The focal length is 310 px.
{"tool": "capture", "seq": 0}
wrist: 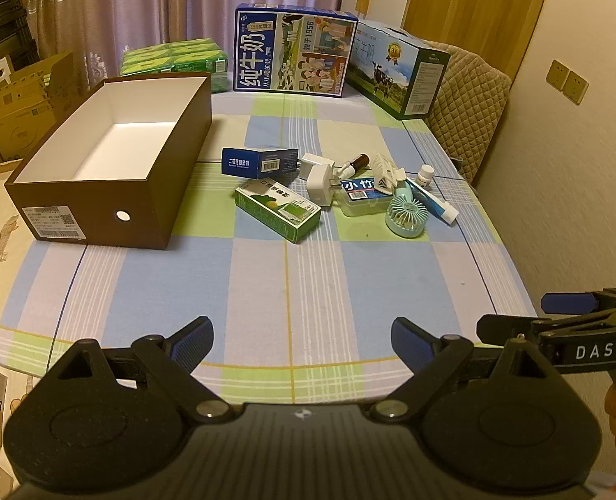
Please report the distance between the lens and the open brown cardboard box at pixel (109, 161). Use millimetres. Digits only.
467
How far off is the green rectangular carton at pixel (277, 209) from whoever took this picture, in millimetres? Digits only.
406
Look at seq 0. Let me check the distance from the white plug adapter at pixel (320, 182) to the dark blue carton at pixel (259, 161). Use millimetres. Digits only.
94
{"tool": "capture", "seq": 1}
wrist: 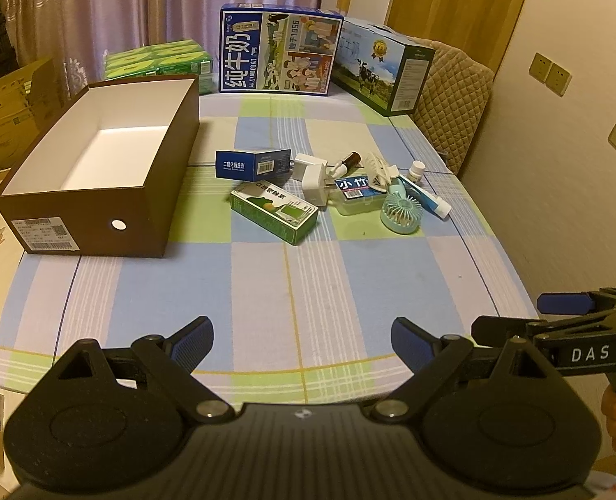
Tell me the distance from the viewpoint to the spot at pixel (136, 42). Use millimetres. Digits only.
1172
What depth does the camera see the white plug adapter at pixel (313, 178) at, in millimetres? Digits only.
430
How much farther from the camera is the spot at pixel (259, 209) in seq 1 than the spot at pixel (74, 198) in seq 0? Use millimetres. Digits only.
117
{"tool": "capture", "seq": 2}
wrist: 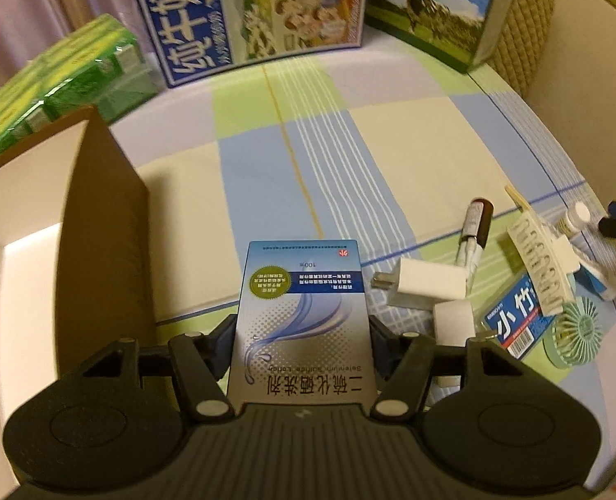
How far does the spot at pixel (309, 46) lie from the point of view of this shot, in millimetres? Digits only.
349
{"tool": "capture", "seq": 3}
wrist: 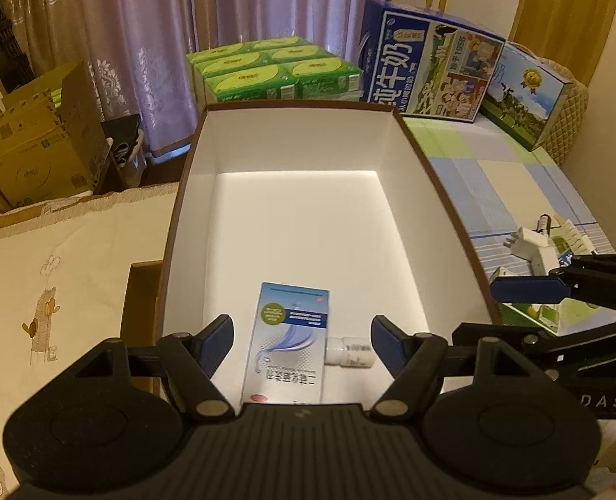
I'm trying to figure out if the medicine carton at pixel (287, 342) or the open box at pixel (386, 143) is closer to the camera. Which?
medicine carton
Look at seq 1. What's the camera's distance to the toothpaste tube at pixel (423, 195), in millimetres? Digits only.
484
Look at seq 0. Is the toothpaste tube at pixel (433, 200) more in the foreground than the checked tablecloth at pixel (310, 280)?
no
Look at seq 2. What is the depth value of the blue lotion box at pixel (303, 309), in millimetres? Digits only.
133
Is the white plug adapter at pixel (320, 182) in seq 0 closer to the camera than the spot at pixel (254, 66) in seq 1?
yes
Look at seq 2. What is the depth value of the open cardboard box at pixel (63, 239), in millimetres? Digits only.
121
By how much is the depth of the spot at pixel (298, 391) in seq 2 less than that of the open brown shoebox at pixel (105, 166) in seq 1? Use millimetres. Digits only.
340
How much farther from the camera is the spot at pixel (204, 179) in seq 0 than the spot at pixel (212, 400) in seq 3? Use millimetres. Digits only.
407
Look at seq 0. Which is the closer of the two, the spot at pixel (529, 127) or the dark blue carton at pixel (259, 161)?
dark blue carton at pixel (259, 161)
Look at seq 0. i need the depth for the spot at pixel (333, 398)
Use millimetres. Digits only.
289
